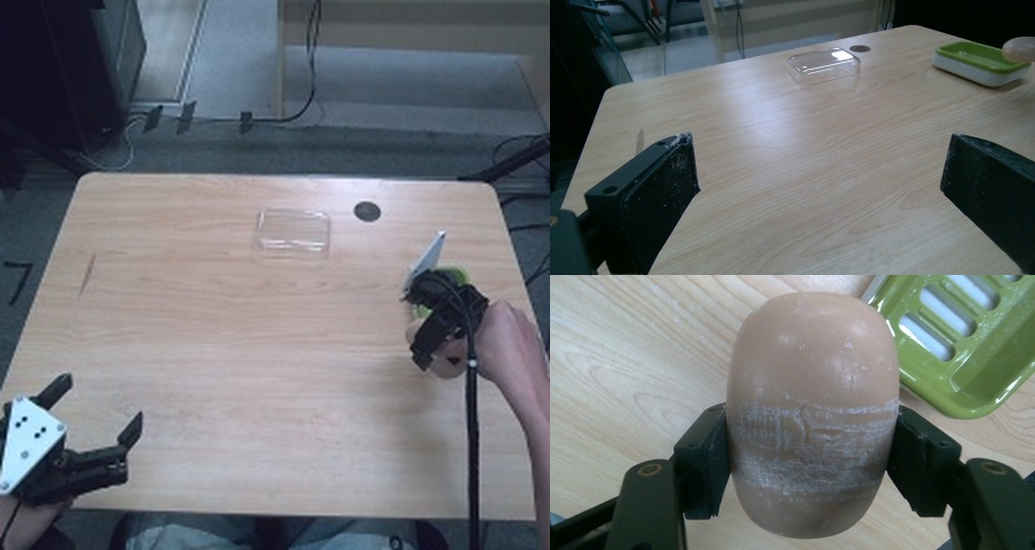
Which is closer: pixel (639, 379), pixel (842, 458)? pixel (842, 458)
How much further from the lens than the green soap dish at (962, 344) is pixel (981, 418)? about 1.1 inches
For my depth test, please say which of pixel (746, 501) and pixel (997, 451) is the farther object. pixel (997, 451)
Give the depth of pixel (700, 291) relative to the camera. about 5.6 inches
Calculate the distance from pixel (639, 379) to the green soap dish at (962, 344). about 7.9 inches
